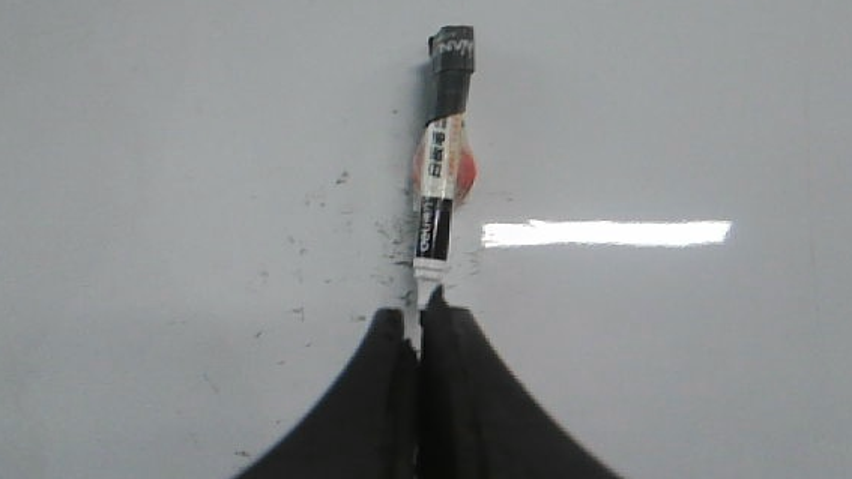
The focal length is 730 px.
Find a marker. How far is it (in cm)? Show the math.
Position in the image: (444, 167)
Endpoints: (444, 27), (444, 274)
Size in pixels = 274 − 27 = 247 px
True size ≈ 11.0 cm
Depth = focal length × true size ÷ size in pixels = 730 × 11.0 ÷ 247 = 32.5 cm
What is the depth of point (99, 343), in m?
0.346
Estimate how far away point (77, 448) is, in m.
0.341
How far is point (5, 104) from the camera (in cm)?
35.8
